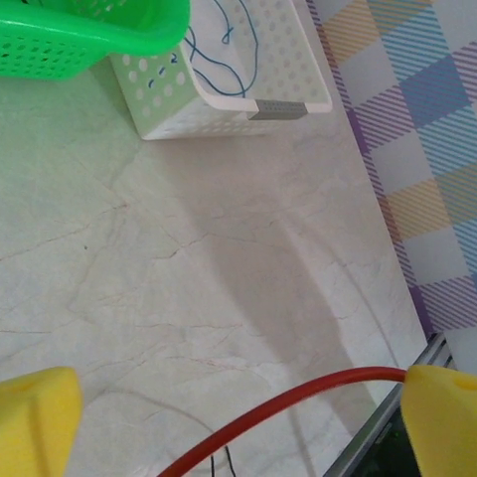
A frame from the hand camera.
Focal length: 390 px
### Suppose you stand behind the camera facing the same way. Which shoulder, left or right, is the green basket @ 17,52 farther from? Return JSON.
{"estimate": "right"}

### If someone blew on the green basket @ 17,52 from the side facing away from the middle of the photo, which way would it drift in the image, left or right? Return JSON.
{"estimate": "right"}

